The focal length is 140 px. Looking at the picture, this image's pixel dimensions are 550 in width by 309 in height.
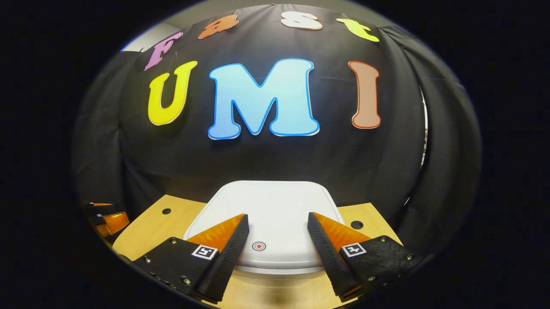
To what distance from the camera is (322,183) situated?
0.521m

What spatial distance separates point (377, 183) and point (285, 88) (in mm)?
595

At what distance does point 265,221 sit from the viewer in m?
0.164

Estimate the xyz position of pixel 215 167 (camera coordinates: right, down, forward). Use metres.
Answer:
(-0.213, -0.004, 0.508)

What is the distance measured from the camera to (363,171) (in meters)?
0.496

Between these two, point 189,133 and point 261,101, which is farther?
point 189,133

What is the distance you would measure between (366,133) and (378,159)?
0.148 meters

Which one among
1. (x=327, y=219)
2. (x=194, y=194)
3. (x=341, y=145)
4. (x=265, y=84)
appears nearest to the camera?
(x=327, y=219)

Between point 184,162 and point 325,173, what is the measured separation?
0.573m

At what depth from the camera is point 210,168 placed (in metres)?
0.514

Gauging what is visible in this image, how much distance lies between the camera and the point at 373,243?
62 mm

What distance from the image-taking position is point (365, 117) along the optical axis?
38.4 centimetres

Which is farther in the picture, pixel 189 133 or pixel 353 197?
pixel 353 197

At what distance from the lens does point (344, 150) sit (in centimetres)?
45.2

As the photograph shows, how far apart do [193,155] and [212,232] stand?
488mm

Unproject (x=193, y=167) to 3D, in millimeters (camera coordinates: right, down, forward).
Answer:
(-329, -2, 525)

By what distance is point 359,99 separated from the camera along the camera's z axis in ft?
1.163

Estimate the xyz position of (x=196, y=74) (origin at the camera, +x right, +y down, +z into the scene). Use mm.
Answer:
(-279, -391, 348)

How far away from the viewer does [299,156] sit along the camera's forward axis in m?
0.451

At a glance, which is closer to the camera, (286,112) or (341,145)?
(286,112)

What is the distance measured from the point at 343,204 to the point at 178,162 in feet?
2.568

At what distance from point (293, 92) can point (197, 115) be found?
0.336 m

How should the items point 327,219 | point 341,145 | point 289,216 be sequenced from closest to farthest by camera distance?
1. point 327,219
2. point 289,216
3. point 341,145
